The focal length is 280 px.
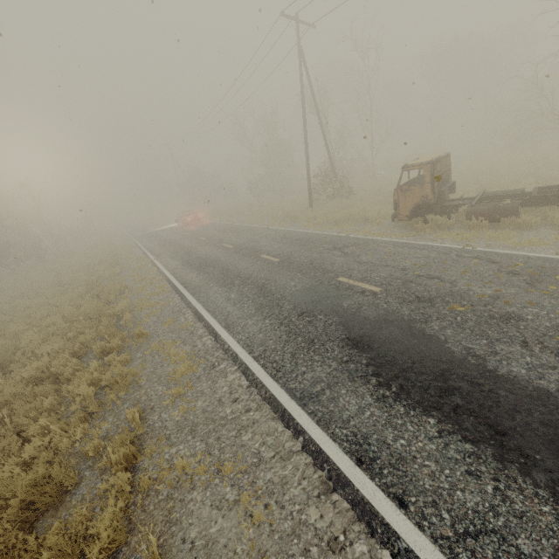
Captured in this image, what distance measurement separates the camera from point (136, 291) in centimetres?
1291

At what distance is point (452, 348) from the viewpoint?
183 inches

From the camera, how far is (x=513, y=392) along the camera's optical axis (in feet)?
12.1

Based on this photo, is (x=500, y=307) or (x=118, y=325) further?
(x=118, y=325)

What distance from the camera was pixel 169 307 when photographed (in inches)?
398

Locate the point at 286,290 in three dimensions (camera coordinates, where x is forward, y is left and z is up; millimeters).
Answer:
(8383, -223, -327)

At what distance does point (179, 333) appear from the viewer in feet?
26.6

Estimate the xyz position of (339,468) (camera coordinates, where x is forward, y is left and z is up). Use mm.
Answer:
(3455, -740, -2338)

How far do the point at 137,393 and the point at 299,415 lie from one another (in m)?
3.78

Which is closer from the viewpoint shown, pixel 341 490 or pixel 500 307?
pixel 341 490

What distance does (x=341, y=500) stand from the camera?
3225mm

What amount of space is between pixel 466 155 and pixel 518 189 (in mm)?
20387

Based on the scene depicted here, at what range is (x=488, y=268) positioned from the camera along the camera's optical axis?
682 cm

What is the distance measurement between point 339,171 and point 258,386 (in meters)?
26.2

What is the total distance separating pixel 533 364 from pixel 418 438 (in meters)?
2.09

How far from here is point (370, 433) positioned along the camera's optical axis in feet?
12.2

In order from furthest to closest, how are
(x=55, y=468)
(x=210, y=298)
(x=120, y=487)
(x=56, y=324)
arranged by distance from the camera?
(x=56, y=324) > (x=210, y=298) > (x=55, y=468) > (x=120, y=487)

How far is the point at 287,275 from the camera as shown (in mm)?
9453

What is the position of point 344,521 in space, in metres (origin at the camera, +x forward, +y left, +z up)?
(3.04, -0.71, -2.64)

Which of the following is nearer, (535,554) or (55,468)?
(535,554)

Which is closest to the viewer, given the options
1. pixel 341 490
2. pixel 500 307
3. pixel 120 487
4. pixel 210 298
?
pixel 341 490

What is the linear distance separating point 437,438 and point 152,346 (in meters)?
6.72
